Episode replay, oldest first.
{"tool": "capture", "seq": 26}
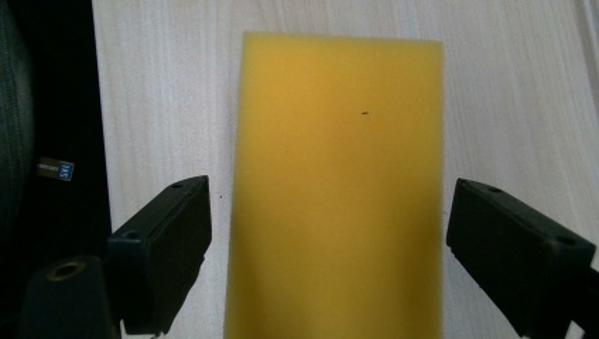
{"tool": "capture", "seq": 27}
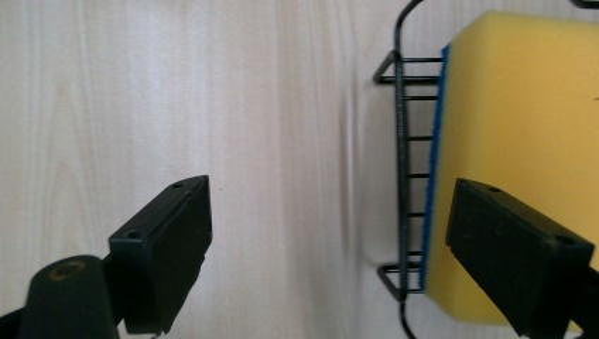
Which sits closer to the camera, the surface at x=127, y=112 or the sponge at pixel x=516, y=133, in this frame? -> the sponge at pixel x=516, y=133
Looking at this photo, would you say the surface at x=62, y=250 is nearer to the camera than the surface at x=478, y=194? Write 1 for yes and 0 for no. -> 0
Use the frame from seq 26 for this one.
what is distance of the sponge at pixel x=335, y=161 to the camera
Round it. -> around 4 inches
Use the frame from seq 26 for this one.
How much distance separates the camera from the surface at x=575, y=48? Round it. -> around 6 inches
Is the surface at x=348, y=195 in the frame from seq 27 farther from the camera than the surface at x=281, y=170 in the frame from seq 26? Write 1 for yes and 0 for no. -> 1
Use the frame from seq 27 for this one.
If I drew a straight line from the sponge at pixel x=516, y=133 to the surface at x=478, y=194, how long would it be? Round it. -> around 2 inches
